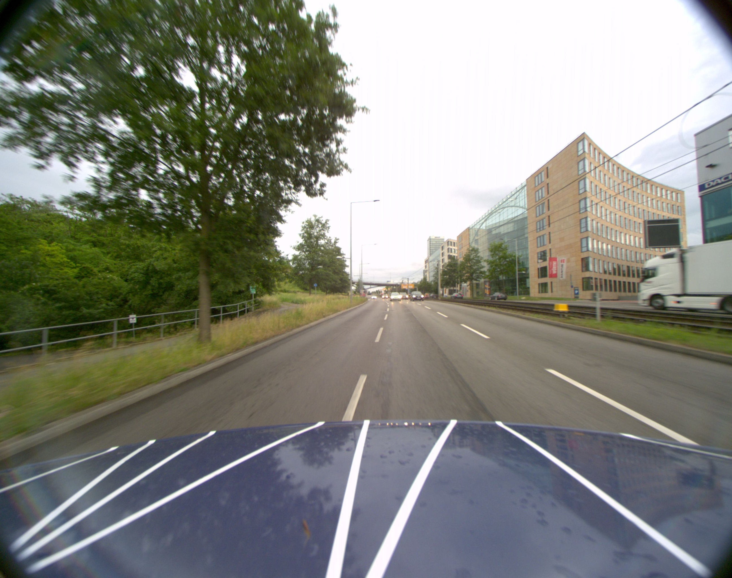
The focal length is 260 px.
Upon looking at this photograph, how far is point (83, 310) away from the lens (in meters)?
18.2

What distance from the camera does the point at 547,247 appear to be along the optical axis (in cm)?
5425

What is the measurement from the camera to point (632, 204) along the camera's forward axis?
5692cm

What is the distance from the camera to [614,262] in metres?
50.7

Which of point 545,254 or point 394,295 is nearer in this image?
point 394,295

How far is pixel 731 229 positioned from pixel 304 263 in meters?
42.8

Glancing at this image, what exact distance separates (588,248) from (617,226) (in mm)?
16665

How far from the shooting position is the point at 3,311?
21.7m

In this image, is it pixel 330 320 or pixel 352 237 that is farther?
pixel 352 237

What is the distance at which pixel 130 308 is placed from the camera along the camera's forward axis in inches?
924

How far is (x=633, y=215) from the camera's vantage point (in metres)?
56.7

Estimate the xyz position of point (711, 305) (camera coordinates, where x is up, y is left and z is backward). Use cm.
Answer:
(-77, -1918, -1432)

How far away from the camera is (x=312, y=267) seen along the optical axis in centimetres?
4744

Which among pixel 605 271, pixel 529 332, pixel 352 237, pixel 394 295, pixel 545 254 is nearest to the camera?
pixel 529 332

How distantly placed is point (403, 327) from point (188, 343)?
7660mm

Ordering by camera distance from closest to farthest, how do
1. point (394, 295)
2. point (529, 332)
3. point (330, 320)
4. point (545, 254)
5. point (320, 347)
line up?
point (320, 347), point (529, 332), point (330, 320), point (394, 295), point (545, 254)

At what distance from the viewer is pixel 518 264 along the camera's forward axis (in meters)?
47.6

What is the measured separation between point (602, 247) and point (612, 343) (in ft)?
181

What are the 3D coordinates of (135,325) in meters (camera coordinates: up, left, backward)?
(-2.88, 19.60, -21.77)

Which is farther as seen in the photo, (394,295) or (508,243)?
(508,243)

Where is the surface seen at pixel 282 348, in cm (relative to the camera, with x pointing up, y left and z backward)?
(-170, 255, -771)

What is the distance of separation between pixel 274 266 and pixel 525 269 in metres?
49.7

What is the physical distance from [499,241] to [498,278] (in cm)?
805
